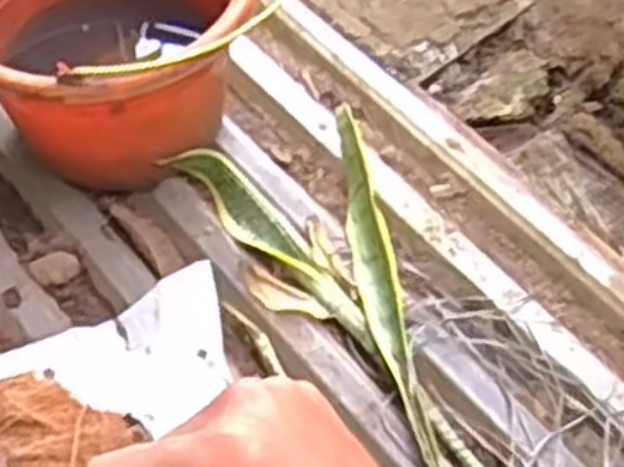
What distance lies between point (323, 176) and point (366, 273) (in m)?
0.14

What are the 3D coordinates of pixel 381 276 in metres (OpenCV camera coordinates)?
(0.060, 0.037, 0.892)

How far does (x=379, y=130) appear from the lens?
103.8 cm

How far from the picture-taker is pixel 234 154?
101.6 cm

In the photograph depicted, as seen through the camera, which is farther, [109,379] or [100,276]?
[100,276]

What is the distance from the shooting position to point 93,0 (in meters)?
1.05

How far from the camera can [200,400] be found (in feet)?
2.63

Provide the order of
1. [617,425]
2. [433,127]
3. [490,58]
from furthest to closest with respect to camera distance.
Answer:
[490,58] > [433,127] > [617,425]

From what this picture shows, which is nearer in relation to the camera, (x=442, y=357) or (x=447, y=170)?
(x=442, y=357)

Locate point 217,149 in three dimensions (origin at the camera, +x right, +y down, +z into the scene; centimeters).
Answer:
(-9.2, -8.2, 101.4)

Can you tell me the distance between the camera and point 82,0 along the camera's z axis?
1.05 metres

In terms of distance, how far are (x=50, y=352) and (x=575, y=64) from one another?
628 millimetres

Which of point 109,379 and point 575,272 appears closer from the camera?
point 109,379

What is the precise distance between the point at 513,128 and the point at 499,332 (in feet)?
0.91

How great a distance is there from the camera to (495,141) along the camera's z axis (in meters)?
1.08

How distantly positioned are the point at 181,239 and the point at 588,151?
0.43 metres

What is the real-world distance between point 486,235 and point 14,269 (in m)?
0.44

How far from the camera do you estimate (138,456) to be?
0.33 metres

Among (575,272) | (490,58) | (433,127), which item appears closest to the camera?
(575,272)

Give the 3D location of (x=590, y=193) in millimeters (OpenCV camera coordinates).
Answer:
(284, -41, 1028)

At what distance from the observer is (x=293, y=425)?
33.8 cm

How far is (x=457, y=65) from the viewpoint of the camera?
3.661 feet

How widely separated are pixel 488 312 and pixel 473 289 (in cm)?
2.7
